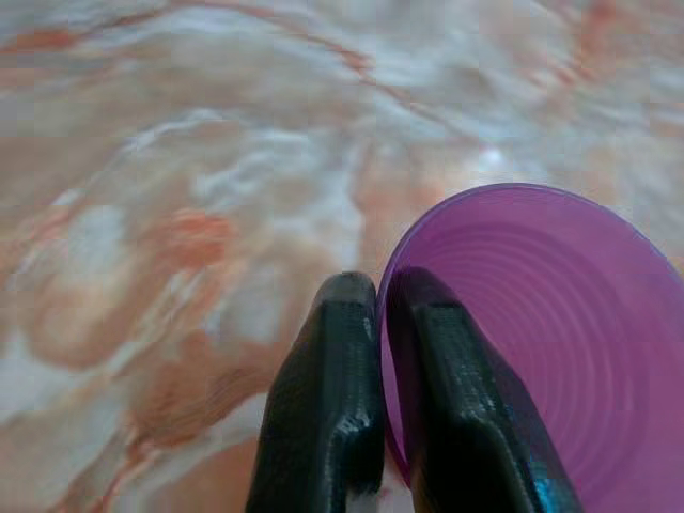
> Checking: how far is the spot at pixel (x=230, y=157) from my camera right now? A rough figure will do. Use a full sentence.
The spot at pixel (x=230, y=157) sits 10 in from the camera.
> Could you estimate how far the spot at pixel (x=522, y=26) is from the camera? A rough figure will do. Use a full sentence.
From the viewpoint of this photo, the spot at pixel (x=522, y=26) is 14 in away.
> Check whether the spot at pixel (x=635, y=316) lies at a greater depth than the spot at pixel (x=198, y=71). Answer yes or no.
No
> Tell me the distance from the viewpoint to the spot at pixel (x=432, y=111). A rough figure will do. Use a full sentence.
Measured from the camera, the spot at pixel (x=432, y=111) is 11 in away.
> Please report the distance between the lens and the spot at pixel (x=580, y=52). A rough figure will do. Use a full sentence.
Relative to the camera, the spot at pixel (x=580, y=52) sits at a depth of 13 in.
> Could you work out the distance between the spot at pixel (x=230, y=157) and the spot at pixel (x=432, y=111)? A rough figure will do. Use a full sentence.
Going straight from the spot at pixel (x=230, y=157) to the spot at pixel (x=432, y=111) covers 5 in.
